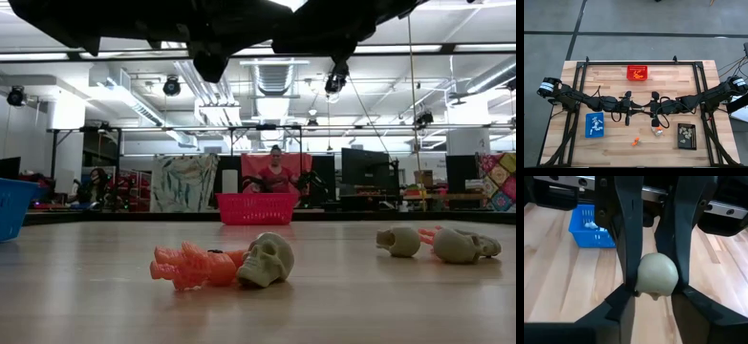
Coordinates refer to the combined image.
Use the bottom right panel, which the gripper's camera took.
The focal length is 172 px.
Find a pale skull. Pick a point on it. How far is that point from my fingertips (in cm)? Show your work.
Where the fingertips would meet: pixel (656, 288), depth ≈ 10.9 cm
Pale skull: pixel (657, 275), depth ≈ 8.4 cm
Forward = object depth - fingertip depth = 8.4 - 10.9 = -2.5 cm
Right of the fingertips ≈ -0.2 cm
Down from the fingertips ≈ -1.1 cm
Distance = √(forward² + right² + down²) = √((-2.5)² + (-0.2)² + (-1.1)²) = 2.7 cm
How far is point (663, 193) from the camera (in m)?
0.12
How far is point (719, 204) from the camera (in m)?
0.14
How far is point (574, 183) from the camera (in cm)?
12.3
